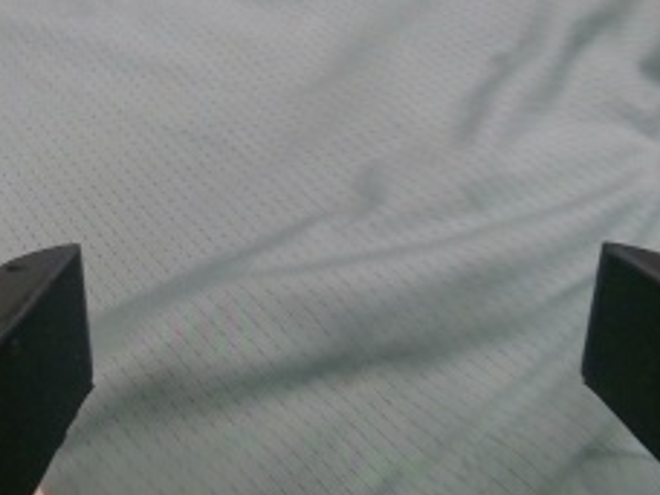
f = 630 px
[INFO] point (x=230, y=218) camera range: 6 in
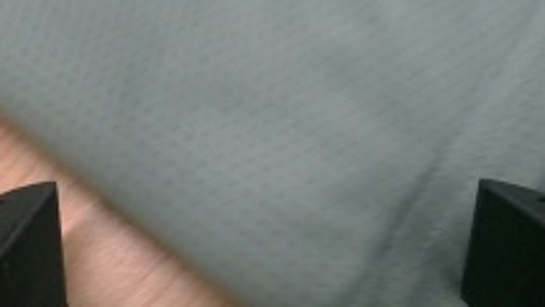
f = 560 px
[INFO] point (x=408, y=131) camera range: 4 in
